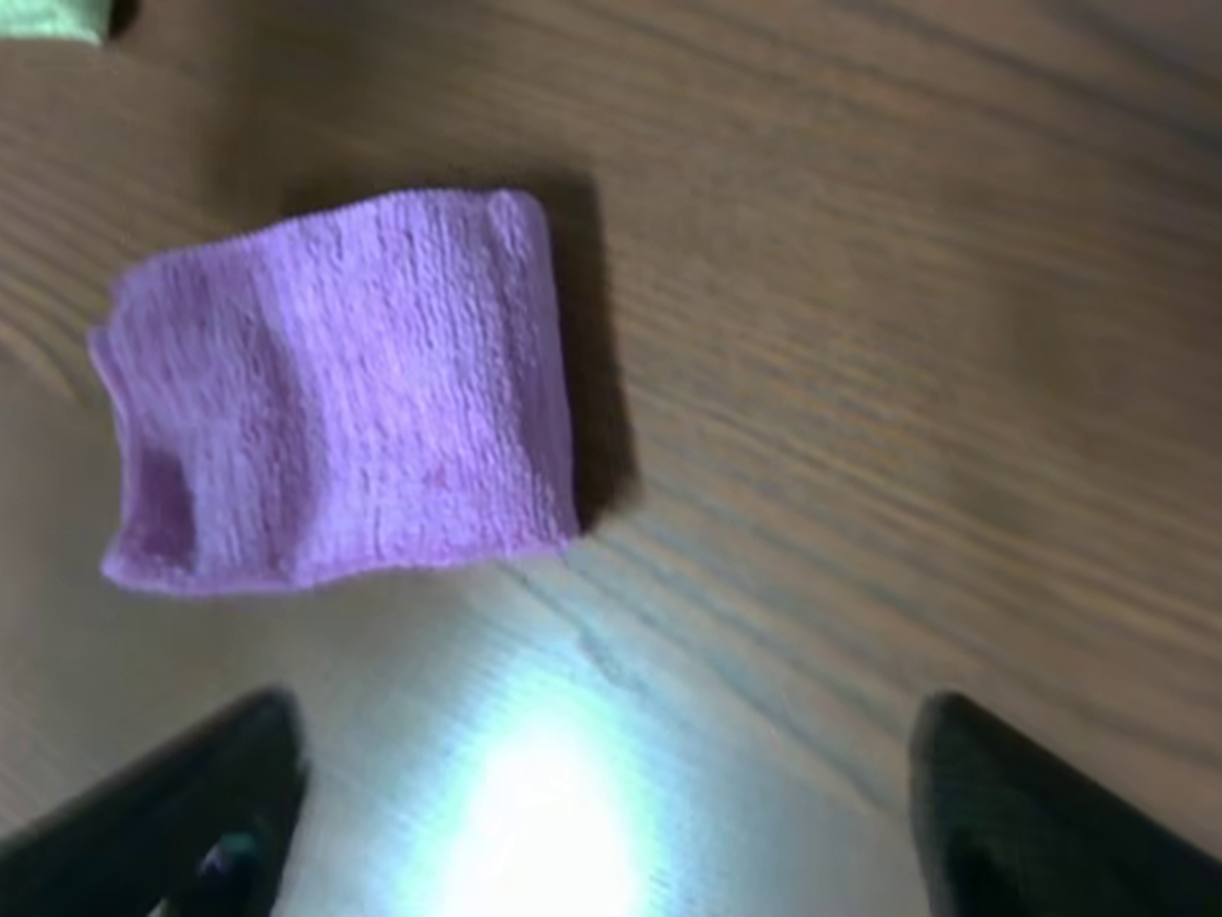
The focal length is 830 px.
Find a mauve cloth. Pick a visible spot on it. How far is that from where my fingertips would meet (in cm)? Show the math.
Where the fingertips would meet: at (598, 758), depth ≈ 9.5 cm
Mauve cloth: at (329, 357), depth ≈ 24.4 cm
Ahead = object depth − fingertip depth = 24.4 − 9.5 = 14.9 cm
Right of the fingertips ≈ -8.0 cm
Down from the fingertips ≈ -6.4 cm
Total distance = √(ahead² + right² + down²) = √(14.9² + (-8.0)² + (-6.4)²) = 18.1 cm
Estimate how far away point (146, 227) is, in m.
0.329
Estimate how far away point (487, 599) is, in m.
0.272
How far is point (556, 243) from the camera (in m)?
0.269
